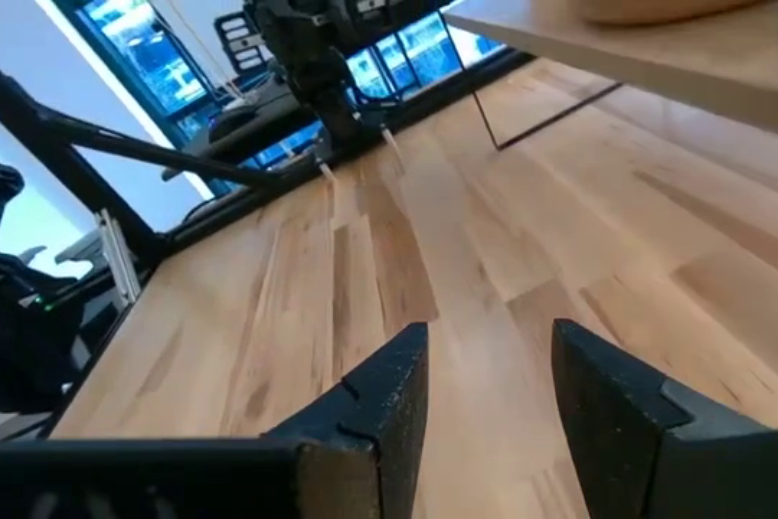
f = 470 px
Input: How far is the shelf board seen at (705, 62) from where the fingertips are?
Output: approximately 9.6 cm
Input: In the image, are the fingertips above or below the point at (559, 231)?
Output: below
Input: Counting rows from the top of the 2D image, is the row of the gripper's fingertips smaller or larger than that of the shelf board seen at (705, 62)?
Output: larger
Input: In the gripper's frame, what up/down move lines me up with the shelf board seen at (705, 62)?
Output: up: 6.2 cm
